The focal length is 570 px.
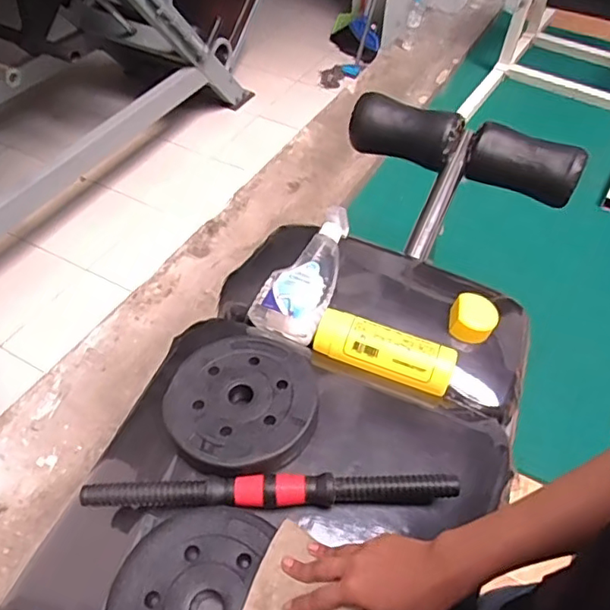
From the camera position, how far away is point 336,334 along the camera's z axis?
0.74 metres

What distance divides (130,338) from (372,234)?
0.80m

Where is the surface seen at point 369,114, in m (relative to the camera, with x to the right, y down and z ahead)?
(0.133, -0.394, 1.181)

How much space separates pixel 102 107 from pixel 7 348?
4.462 ft

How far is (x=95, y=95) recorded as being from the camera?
2.57 metres

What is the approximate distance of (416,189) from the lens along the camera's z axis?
65.71 inches

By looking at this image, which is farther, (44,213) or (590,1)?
(590,1)

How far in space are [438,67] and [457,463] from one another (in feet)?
6.97

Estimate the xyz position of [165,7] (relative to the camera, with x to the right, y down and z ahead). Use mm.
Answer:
(-480, -1022, 1954)

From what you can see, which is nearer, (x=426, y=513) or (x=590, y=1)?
(x=426, y=513)

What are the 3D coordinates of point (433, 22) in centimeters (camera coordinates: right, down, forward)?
(52.4, -115.1, 232.0)

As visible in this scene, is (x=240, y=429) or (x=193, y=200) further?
(x=193, y=200)

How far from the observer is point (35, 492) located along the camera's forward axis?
1.19 meters

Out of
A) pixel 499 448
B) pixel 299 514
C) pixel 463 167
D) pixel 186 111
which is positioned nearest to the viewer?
pixel 299 514

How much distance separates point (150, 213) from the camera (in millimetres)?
2208

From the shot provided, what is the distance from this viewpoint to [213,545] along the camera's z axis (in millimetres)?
552

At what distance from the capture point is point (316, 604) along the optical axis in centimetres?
48.0

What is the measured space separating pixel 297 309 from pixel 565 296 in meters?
1.45

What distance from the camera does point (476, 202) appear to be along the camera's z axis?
1804 millimetres

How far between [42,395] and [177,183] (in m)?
1.14

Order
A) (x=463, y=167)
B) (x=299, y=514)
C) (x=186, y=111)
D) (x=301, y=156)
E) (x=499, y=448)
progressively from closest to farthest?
1. (x=299, y=514)
2. (x=499, y=448)
3. (x=463, y=167)
4. (x=301, y=156)
5. (x=186, y=111)

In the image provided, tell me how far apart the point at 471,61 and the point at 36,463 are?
209.4cm

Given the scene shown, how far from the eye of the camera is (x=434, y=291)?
926 millimetres
